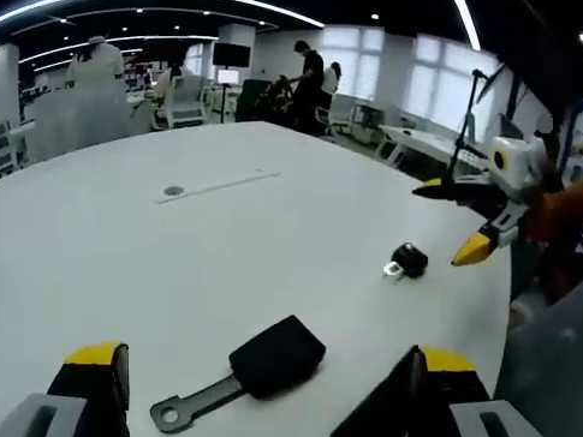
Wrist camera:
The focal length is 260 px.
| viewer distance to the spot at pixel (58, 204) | 0.35 m |
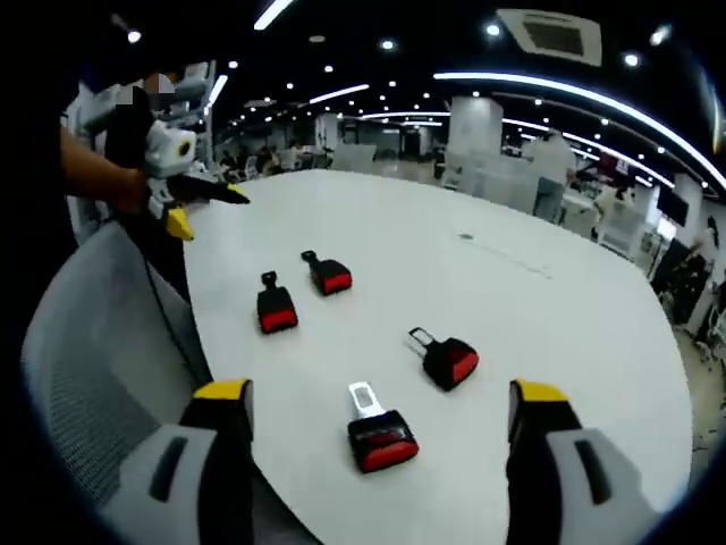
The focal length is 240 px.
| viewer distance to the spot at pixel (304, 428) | 0.19 m |
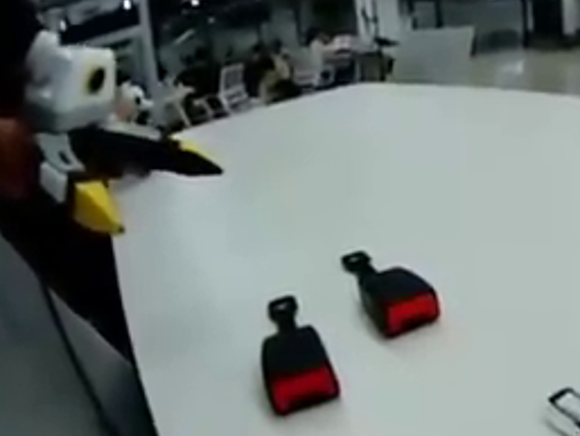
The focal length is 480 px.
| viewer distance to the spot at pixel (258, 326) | 0.43 m |
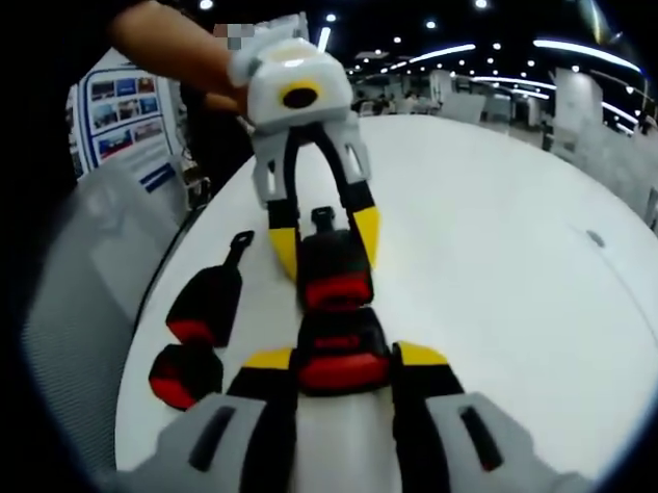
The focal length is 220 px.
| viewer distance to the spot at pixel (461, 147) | 0.50 m |
